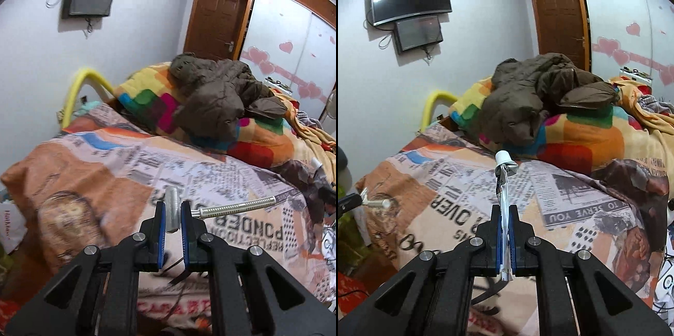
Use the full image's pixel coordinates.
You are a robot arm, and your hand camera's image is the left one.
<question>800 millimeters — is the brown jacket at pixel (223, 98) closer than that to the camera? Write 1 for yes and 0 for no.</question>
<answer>1</answer>
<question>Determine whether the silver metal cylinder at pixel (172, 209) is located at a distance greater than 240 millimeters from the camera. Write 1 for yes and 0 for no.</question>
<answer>0</answer>
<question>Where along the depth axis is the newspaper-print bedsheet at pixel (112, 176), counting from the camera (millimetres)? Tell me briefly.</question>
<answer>Estimated at 351 millimeters.</answer>
